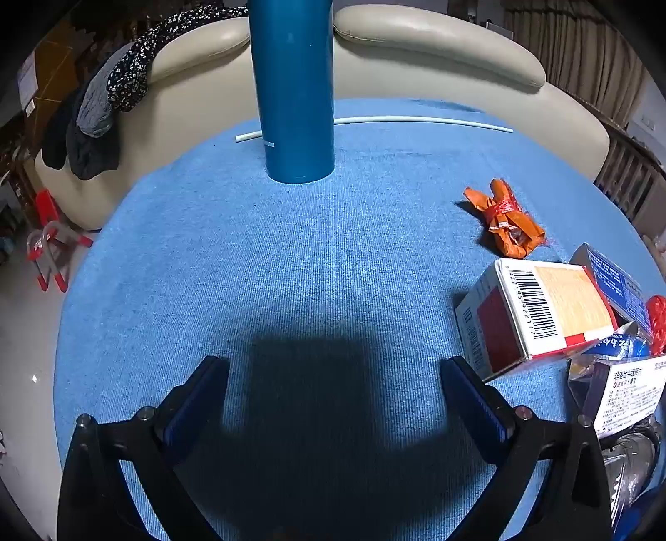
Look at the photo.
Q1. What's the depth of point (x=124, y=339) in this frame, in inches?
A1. About 4.2 inches.

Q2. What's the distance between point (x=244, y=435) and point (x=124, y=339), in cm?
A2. Approximately 9.0 centimetres.

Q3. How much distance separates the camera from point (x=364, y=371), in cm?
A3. Approximately 10.4 centimetres.

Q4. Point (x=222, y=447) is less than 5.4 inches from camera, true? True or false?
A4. True.

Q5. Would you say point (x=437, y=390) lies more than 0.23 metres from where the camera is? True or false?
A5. False.

